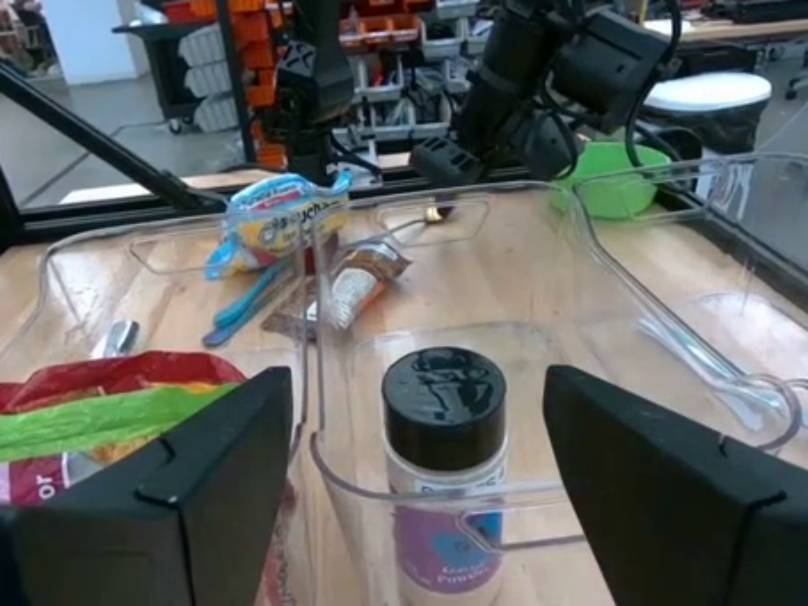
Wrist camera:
**To get to the noodle packet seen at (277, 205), what vertical direction in the photo does the small jar need to move in?**
up

**Which direction, right or left, gets the noodle packet over to the small jar?**
right

**The small jar is fixed. To meet it, should the noodle packet go farther from the camera or closer to the camera? Reply with one of those two words.**
closer

